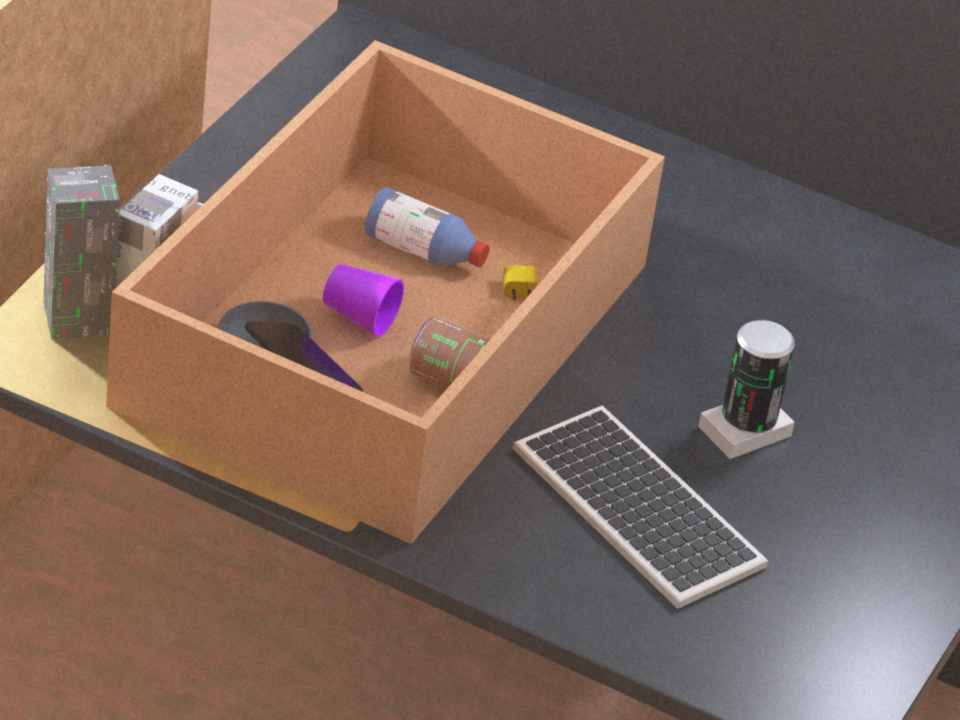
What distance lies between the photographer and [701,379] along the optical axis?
405.2 centimetres

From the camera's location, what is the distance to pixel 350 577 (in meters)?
4.747

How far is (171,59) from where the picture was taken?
15.318 ft

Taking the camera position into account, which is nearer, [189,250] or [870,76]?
[189,250]

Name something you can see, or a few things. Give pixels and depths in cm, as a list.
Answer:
- can (758, 376): 389.1 cm
- bottle (423, 230): 411.9 cm

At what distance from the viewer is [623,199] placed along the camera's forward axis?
4.021 m

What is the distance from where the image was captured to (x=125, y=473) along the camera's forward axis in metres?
4.858

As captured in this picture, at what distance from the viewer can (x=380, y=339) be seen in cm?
403.7

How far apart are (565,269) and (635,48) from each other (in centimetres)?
56.4

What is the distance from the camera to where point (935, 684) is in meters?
4.713

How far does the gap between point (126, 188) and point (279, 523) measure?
1.032 meters

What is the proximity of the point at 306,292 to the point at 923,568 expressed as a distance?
81.3 cm

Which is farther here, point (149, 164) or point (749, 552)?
point (149, 164)

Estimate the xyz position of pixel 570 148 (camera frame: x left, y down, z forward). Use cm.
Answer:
(-11.0, -25.7, 413.9)

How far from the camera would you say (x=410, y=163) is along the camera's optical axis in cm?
427.6

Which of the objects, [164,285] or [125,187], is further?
[125,187]

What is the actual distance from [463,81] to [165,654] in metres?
0.943

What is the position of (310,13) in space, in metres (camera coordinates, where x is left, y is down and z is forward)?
(0.287, -0.587, 5.779)
